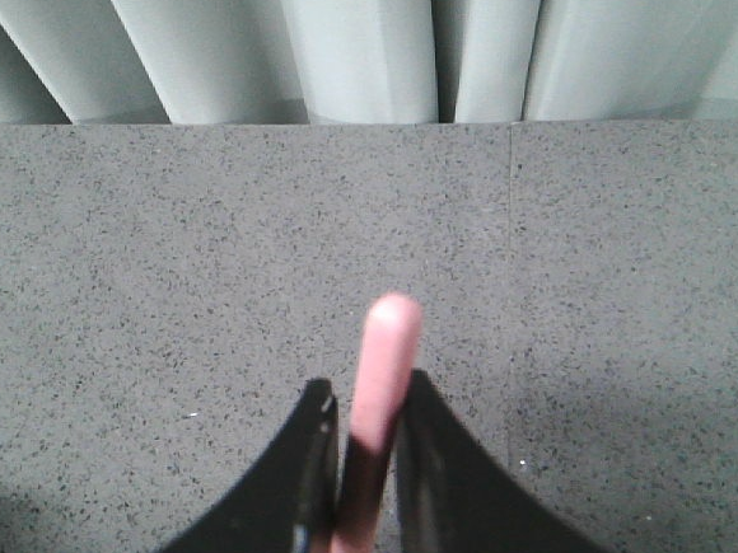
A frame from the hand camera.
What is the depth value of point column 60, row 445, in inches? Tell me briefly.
That's 12.5 inches.
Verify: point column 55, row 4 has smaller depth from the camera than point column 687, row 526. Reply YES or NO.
NO
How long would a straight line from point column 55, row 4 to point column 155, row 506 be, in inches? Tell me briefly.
Somewhere around 12.0 inches.
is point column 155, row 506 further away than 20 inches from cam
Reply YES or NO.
NO
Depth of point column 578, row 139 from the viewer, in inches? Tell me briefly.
14.8 inches from the camera.
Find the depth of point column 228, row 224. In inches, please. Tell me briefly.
About 14.8 inches from the camera.
